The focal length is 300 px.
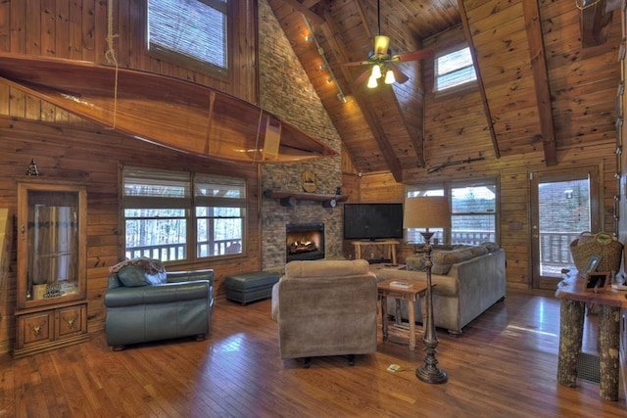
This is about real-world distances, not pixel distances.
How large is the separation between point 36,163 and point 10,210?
569 mm

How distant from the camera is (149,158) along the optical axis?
4.19 meters

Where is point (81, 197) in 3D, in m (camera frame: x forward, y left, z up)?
(3.39, 2.63, 0.13)

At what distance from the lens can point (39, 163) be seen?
3336 mm

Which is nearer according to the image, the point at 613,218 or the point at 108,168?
the point at 108,168

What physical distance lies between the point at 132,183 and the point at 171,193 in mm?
526

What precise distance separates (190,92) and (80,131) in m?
1.37

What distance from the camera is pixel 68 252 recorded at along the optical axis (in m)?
3.45

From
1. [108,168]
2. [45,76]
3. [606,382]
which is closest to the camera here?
[606,382]

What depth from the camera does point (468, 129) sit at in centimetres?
602

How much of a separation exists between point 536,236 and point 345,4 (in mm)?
5421

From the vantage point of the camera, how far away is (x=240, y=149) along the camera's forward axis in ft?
14.9

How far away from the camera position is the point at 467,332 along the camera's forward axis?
3494 millimetres

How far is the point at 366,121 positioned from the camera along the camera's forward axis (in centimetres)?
657

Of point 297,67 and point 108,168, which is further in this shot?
point 297,67

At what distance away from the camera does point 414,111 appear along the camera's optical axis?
6.31 m

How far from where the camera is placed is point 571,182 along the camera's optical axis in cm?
518

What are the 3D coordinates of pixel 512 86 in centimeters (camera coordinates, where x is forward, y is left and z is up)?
(499, -333, 204)

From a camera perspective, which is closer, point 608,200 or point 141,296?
point 141,296

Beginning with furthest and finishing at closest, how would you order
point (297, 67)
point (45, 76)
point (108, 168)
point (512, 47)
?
1. point (297, 67)
2. point (512, 47)
3. point (108, 168)
4. point (45, 76)

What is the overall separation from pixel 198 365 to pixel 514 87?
6.05 m

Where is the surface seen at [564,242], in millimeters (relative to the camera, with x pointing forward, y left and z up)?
(5227, -4393, -582)

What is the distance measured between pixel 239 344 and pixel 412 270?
7.17 ft
